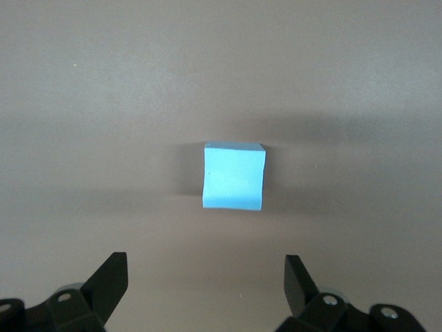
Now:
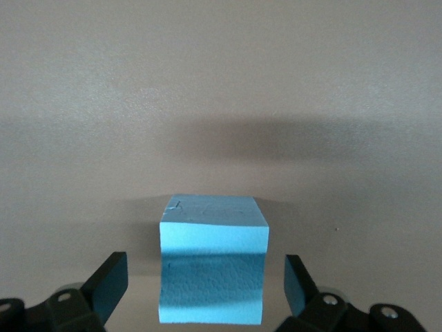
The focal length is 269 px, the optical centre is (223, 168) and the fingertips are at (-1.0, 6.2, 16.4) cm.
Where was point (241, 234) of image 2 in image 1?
[249, 155]
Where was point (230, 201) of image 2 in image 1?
[244, 144]
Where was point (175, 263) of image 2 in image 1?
[212, 172]
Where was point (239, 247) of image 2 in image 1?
[248, 163]
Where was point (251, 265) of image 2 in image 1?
[254, 173]
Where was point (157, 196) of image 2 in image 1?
[198, 142]
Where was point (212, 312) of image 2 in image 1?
[232, 201]
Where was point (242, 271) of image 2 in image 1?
[249, 176]
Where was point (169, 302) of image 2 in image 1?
[208, 194]
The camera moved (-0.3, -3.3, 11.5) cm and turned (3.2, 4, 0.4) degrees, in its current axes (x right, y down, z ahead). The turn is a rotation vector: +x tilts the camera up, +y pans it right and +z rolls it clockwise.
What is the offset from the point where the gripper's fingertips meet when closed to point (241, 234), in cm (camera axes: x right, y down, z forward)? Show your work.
Same point in image 1: (249, 155)
Lens distortion: small
With the camera's turn undone = (249, 155) rotated by (-3.2, -4, -0.4) degrees = (230, 170)
Parallax in y = 170 - 234 = -64 px
Pixels from centre = 170 - 168 = 2 px
Depth = (focal length * move down - pixels from centre * move ahead) / parallax = (269 * (-3.3) - 2 * 11.5) / (-64) = (-887.7 - 23) / (-64) = -910.7 / (-64) = 14.2 cm
Right of the camera = (x - centre x) * depth / focal length = (241 - 223) * 14.2 / 269 = 1.0 cm
Down from the camera = (y - centre y) * depth / focal length = (234 - 168) * 14.2 / 269 = 3.5 cm
From the fingertips = (right, down, depth) - fingertips = (1.0, 3.5, 14.2) - (-1.0, 6.2, 16.4) = (2.0, -2.7, -2.2) cm
Would the fingertips close on that exact spot? no
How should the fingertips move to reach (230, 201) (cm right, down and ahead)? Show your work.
Same point in image 1: (244, 144)
Lens distortion: small
With the camera's turn undone = (244, 144) rotated by (-3.2, -4, -0.4) degrees = (225, 159)
Parallax in y = 159 - 201 = -42 px
Pixels from centre = 159 - 168 = -9 px
Depth = (focal length * move down - pixels from centre * move ahead) / parallax = (269 * (-3.3) - (-9) * 11.5) / (-42) = (-887.7 - (-103.5)) / (-42) = -784.2 / (-42) = 18.7 cm
Right of the camera = (x - centre x) * depth / focal length = (230 - 223) * 18.7 / 269 = 0.5 cm
Down from the camera = (y - centre y) * depth / focal length = (201 - 168) * 18.7 / 269 = 2.3 cm
From the fingertips = (right, down, depth) - fingertips = (0.5, 2.3, 18.7) - (-1.0, 6.2, 16.4) = (1.5, -3.9, 2.3) cm
Would the fingertips close on that exact spot? no
